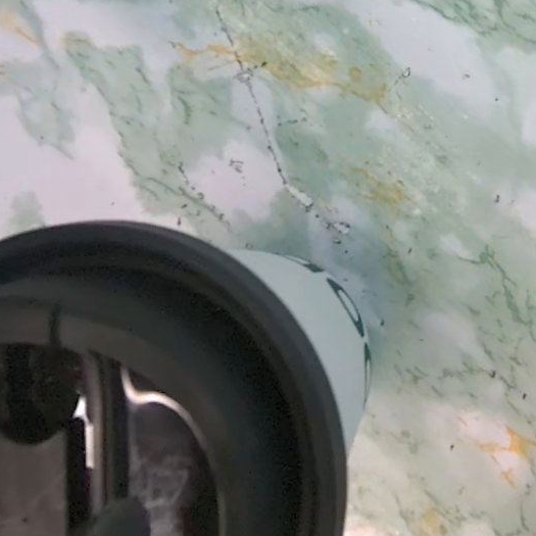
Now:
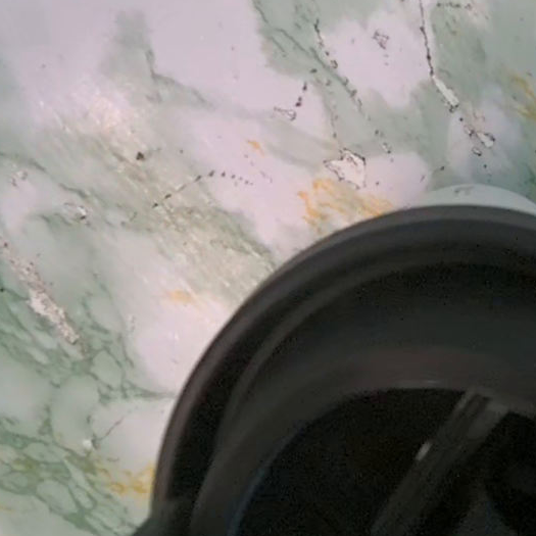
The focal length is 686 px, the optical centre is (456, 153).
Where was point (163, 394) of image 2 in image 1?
out of view
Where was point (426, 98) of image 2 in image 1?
[283, 205]
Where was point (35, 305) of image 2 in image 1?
out of view
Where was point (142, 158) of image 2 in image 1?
hidden
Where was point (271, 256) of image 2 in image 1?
hidden
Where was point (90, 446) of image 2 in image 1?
out of view
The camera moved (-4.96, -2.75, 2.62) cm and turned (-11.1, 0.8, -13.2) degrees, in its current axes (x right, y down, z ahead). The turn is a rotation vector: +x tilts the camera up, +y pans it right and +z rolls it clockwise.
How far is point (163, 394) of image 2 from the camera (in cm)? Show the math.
Match in image 1: out of view, so can't triangulate
Estimated depth ≈ 21.2 cm
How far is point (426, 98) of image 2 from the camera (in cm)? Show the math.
Match in image 1: (283, 205)
Lens distortion: small
Without the rotation = (283, 205) rotated by (11.1, -0.8, 13.2) degrees = (279, 30)
Disparity in x = 279 - 426 = -147 px
Pixels from centre = 279 - 456 = -177 px
Depth = (focal length × move right - pixels from centre × move ahead) / disparity = (686 × (-4.96) - (-177) × 2.62) / (-147) = (-3402.56 - (-463.74)) / (-147) = -2938.82 / (-147) = 20.0 cm
